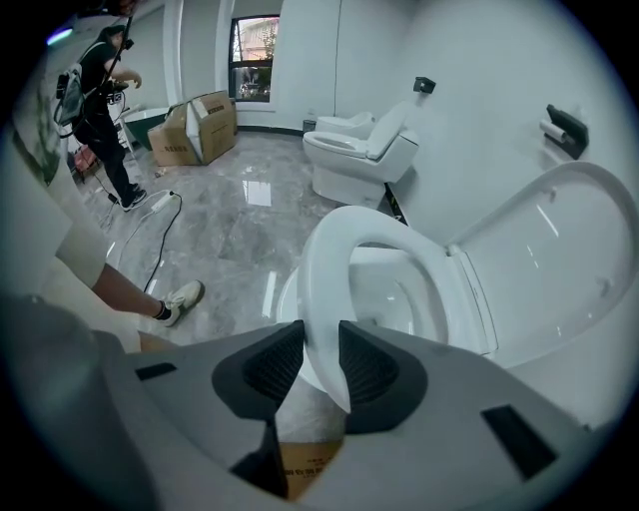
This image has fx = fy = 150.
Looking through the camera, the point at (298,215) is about 105.5 centimetres away.
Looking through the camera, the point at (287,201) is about 112.3 centimetres away.
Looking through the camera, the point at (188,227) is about 82.7 centimetres away.
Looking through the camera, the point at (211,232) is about 84.6 centimetres away.
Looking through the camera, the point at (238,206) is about 100.8 centimetres away.
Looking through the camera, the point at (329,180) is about 111.0 centimetres away.
